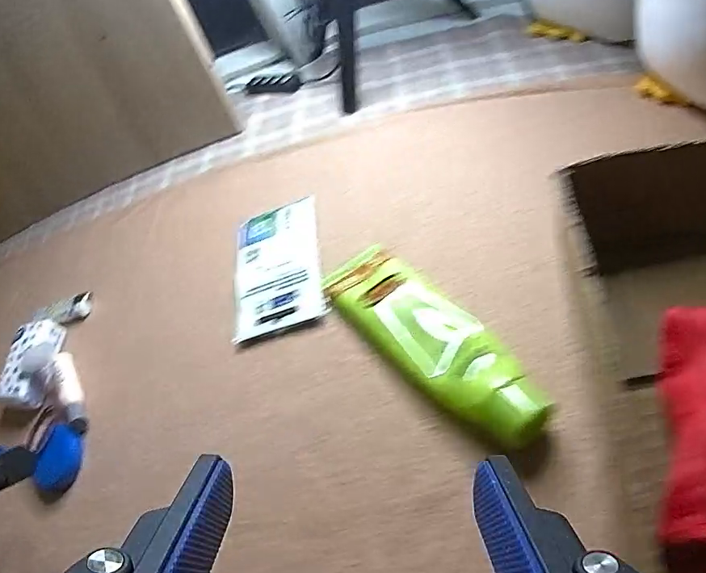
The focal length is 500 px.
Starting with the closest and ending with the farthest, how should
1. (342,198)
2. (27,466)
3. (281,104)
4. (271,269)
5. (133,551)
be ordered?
1. (133,551)
2. (27,466)
3. (271,269)
4. (342,198)
5. (281,104)

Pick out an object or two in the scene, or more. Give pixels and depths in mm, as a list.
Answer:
- cardboard box [696, 195]: 216 mm

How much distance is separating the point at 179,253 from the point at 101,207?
0.186 meters

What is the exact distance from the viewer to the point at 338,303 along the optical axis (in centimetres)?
29.5

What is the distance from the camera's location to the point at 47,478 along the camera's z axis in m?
0.284

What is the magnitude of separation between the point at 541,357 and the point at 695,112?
0.786ft

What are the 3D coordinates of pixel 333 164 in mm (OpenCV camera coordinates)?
(-15, -95, 380)

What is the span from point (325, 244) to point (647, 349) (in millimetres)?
209

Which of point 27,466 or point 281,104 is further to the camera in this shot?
point 281,104

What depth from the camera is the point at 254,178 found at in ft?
1.329

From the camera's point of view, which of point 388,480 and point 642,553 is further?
point 388,480

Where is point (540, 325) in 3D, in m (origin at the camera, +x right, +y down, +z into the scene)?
(0.097, 0.019, 0.245)

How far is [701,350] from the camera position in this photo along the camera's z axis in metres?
0.174

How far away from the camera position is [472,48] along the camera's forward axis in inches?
16.83

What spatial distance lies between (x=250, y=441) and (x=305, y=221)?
6.09 inches

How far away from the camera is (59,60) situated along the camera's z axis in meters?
0.405

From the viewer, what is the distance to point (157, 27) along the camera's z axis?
38.8 cm

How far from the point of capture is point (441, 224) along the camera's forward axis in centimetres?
30.7
